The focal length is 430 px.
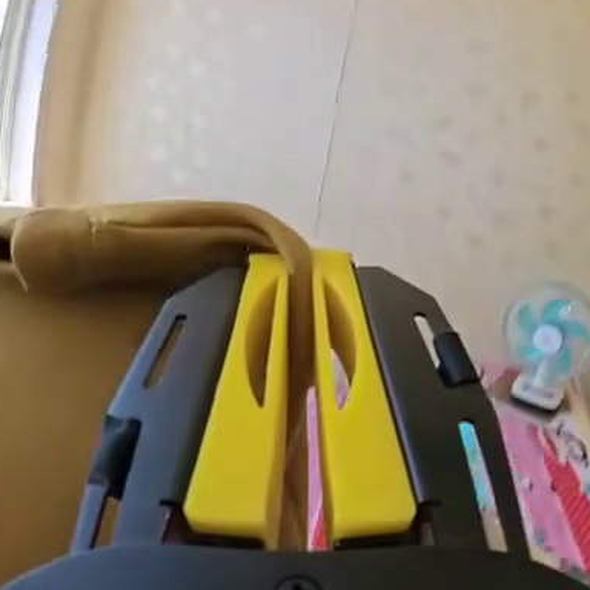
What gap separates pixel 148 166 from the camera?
2000mm

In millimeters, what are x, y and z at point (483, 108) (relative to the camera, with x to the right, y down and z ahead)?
(748, -729, 1502)

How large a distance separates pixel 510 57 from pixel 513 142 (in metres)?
0.345

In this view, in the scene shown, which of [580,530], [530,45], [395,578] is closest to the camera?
[395,578]

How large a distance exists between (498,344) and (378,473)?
1872mm

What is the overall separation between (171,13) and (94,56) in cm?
50.2

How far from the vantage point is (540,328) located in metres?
1.409

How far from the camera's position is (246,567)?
0.050 meters

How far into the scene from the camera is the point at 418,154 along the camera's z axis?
162.3 cm

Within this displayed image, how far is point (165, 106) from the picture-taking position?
1891mm

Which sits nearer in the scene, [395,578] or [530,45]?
[395,578]

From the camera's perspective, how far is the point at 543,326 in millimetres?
1400

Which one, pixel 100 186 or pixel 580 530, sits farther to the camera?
pixel 100 186

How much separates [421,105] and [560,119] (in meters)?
0.569

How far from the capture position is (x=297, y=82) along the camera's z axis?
1681mm

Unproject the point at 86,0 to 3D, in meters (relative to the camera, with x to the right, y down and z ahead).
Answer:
(-1.070, -1.474, 1.715)

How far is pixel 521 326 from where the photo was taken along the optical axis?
148.3 centimetres

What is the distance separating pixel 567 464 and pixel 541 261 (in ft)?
2.702

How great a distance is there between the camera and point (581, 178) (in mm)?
1456

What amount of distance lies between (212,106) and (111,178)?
69.5 cm

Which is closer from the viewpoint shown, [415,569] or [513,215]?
[415,569]

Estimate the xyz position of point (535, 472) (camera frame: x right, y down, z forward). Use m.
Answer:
(0.712, 0.538, 1.110)

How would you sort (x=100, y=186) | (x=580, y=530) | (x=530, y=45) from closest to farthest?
(x=580, y=530) → (x=530, y=45) → (x=100, y=186)
